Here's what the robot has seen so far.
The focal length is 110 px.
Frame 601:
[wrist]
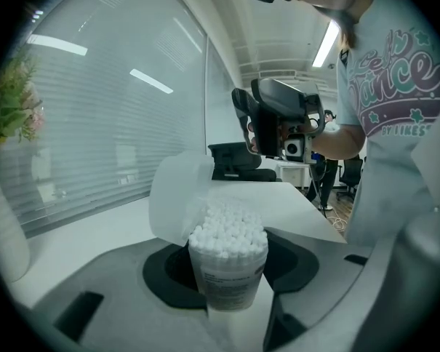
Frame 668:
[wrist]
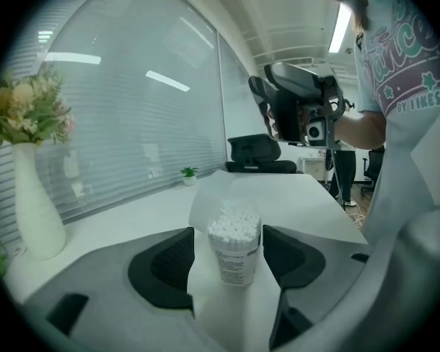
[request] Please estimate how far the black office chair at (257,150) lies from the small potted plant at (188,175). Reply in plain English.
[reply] My estimate is 38.4 cm.
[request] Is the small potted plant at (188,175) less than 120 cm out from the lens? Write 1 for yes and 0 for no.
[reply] 1
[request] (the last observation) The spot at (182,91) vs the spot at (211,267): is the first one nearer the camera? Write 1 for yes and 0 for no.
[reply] 0
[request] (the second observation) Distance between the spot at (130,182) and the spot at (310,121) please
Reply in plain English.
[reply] I get 53.3 cm.
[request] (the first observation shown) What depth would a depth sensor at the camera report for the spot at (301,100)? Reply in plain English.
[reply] I'd say 9.2 cm.
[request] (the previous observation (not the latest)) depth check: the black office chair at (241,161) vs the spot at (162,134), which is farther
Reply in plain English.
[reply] The black office chair at (241,161).
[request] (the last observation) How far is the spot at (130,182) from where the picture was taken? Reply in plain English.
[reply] The spot at (130,182) sits about 34.9 cm away.
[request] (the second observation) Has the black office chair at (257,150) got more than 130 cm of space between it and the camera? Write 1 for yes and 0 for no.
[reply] 0
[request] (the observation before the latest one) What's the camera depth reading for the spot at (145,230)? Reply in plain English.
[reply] About 19.2 cm from the camera.
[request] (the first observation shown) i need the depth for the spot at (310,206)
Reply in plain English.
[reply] It's about 24.7 cm away.
